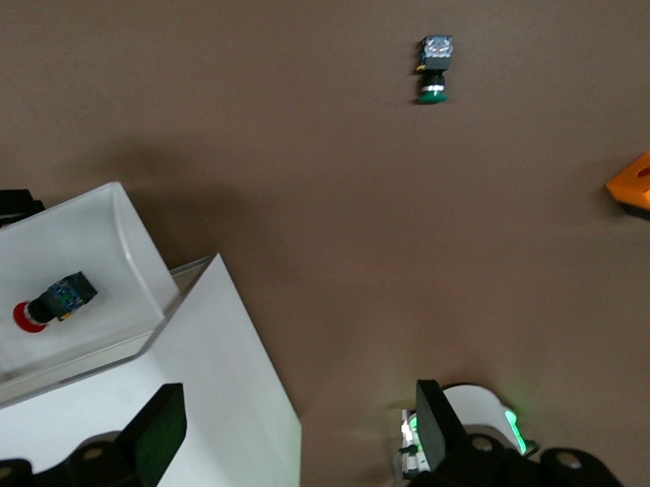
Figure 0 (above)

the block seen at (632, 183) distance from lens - 53.8 cm.
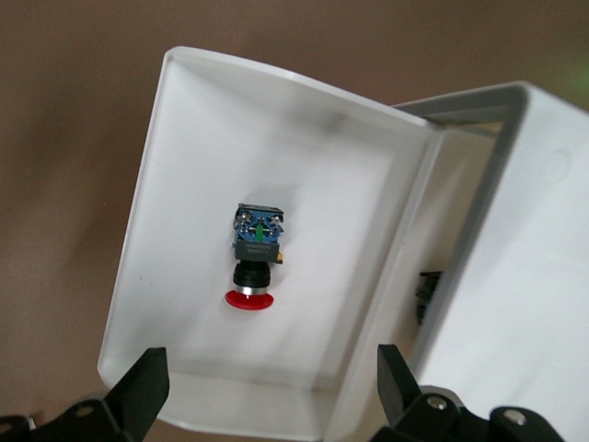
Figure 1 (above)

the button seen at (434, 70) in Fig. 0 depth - 50.5 cm.
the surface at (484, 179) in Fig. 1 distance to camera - 18.3 cm.
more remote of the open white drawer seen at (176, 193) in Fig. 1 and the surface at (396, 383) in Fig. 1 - The open white drawer seen at (176, 193) in Fig. 1.
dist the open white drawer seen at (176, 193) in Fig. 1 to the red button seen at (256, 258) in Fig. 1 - 7.7 cm.
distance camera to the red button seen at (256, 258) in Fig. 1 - 27.3 cm.
